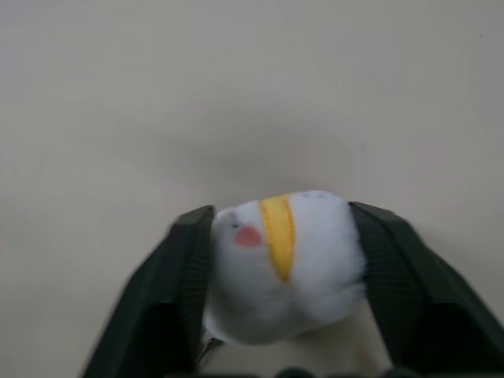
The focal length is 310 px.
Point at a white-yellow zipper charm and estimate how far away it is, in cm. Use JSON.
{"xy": [283, 264], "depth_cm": 8.2}
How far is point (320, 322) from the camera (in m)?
0.08
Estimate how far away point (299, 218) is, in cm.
8.7
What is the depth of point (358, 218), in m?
0.09
